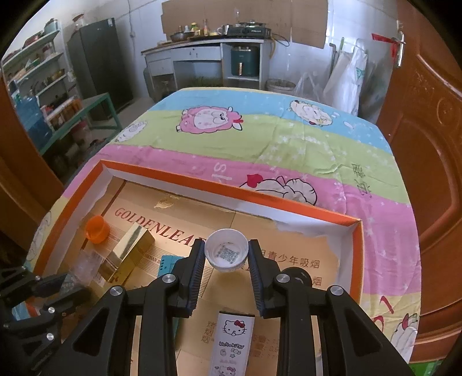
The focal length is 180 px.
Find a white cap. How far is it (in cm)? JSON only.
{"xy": [227, 247], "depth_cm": 12.0}
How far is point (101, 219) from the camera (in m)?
0.15
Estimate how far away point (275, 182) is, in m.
0.19
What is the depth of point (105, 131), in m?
1.48
